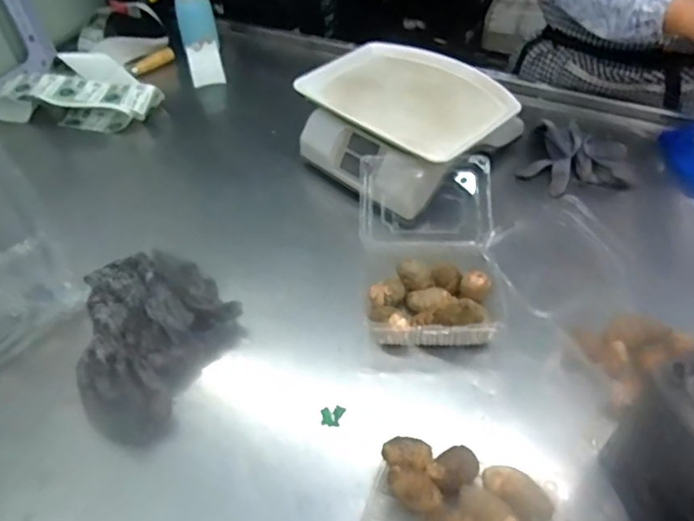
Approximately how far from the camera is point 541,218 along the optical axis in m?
0.751

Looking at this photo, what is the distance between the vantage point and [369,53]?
0.941 m

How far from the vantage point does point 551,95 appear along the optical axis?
3.410 feet

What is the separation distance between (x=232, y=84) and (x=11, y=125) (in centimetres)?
39.4

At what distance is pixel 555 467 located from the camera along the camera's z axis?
1.973 ft

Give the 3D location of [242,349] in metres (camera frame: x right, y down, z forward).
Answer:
(-0.124, 0.105, 0.695)

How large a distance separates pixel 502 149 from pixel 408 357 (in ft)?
1.393

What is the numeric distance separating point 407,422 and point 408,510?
10.1 centimetres

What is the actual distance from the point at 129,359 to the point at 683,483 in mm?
556

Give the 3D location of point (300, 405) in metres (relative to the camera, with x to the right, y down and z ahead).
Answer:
(-0.052, 0.162, 0.655)

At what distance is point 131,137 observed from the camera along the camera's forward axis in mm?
1059

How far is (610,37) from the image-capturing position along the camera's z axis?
0.837m

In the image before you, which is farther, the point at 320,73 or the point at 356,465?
the point at 320,73

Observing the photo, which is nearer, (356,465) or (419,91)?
(356,465)

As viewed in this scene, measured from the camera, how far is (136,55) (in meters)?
1.126

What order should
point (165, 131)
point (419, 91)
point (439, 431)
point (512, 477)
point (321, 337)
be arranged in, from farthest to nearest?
point (165, 131)
point (419, 91)
point (321, 337)
point (439, 431)
point (512, 477)

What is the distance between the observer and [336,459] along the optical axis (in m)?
0.611

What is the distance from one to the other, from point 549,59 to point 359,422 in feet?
2.354

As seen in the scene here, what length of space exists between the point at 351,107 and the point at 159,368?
17.46 inches

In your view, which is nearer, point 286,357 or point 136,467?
point 136,467

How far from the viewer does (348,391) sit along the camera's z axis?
2.197 ft

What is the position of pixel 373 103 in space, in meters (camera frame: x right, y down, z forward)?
(0.038, -0.228, 0.854)

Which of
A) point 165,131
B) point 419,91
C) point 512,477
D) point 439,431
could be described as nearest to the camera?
point 512,477
